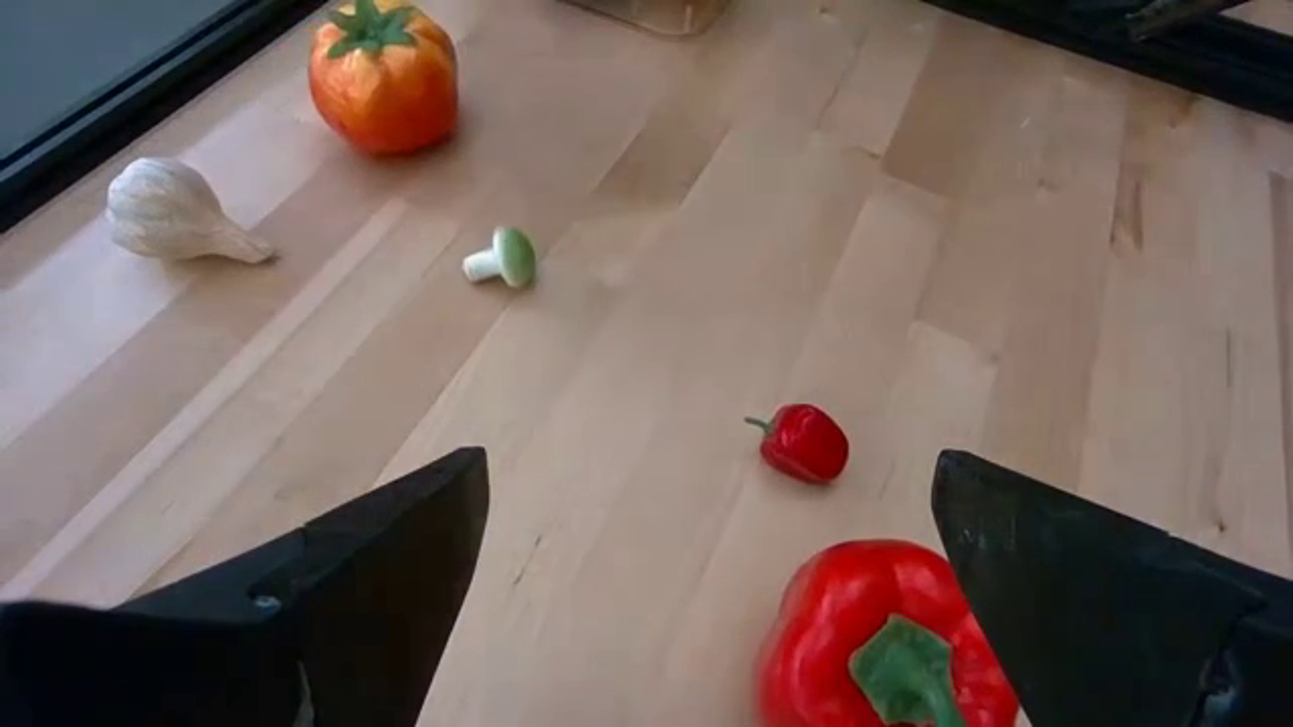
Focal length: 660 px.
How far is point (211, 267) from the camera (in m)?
0.32
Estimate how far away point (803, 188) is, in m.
0.38
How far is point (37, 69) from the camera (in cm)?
36.1
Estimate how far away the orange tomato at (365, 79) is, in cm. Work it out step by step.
True span: about 7.5 cm
Endpoints: (310, 79), (457, 79)
Apparent span = 457 - 310 = 147 px
Distance from the camera = focal length * true span / apparent span = 660 * 7.5 / 147 = 33.7 cm
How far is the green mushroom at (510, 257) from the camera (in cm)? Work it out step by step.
True span: about 3.7 cm
Endpoints: (465, 257), (536, 257)
Apparent span = 536 - 465 = 71 px
Distance from the camera = focal length * true span / apparent span = 660 * 3.7 / 71 = 34.4 cm
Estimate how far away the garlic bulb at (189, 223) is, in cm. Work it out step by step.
True span: about 4.3 cm
Endpoints: (188, 258), (192, 167)
Apparent span = sqrt((192 - 188)^2 + (258 - 167)^2) = 91 px
Distance from the camera = focal length * true span / apparent span = 660 * 4.3 / 91 = 31.2 cm
